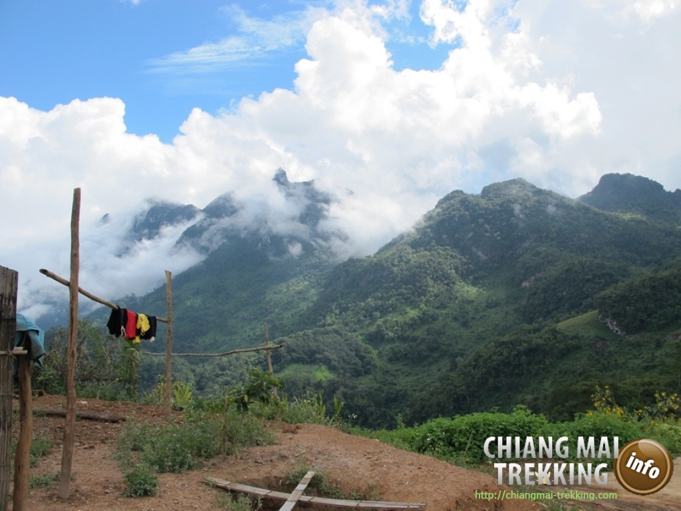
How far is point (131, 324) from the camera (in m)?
6.203
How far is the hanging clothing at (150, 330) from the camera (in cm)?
653.5
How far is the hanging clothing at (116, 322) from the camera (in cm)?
605.5
